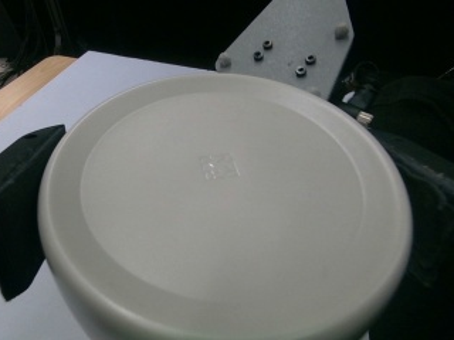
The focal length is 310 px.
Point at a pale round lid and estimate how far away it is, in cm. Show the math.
Position in the image: (223, 206)
Edges: (40, 206), (409, 206)
Apparent span = 409 − 40 = 369 px
True span ≈ 8.3 cm
Depth = focal length × true span / apparent span = 310 × 8.3 / 369 = 7.0 cm
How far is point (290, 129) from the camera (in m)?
0.085
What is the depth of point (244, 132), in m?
0.085
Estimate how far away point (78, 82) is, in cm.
53.3
